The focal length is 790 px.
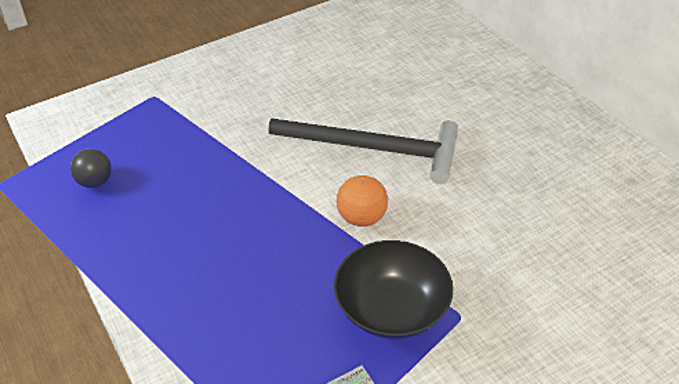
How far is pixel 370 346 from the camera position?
94.5cm

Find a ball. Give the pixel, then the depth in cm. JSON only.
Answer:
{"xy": [90, 167], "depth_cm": 109.6}

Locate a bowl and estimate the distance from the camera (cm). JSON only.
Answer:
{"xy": [394, 289], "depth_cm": 99.8}

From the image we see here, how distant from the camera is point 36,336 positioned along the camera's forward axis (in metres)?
1.823

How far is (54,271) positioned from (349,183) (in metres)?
1.175

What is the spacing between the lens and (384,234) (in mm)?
1067

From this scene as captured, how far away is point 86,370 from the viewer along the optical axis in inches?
69.21

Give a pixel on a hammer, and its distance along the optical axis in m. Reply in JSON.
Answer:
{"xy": [378, 141], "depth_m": 1.164}

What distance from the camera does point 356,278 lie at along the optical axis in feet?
3.254

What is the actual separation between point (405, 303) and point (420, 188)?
0.204 m

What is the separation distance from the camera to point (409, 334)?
35.55 inches

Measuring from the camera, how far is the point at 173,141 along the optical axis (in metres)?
1.203

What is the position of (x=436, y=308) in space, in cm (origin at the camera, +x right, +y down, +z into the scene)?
(11.6, 13.9, 95.7)

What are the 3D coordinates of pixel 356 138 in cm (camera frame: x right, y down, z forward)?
(2.5, -7.9, 116.9)

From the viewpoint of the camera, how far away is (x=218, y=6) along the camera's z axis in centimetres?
278.7
